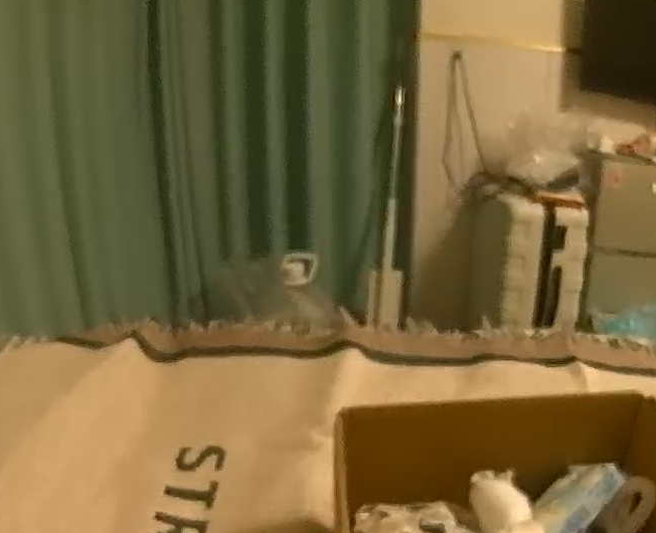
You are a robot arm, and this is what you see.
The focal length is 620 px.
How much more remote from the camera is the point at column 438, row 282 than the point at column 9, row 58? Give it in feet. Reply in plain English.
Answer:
3.5 ft behind.
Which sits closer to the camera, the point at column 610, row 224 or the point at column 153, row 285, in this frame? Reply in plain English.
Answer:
The point at column 610, row 224, by the look of it.
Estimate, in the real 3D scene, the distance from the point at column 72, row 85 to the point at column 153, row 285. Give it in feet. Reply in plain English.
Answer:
2.8 ft
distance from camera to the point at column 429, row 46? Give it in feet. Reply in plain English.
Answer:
About 6.8 ft.
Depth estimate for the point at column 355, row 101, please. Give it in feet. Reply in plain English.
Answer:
I'd say 7.2 ft.
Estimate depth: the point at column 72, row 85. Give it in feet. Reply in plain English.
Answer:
I'd say 5.0 ft.
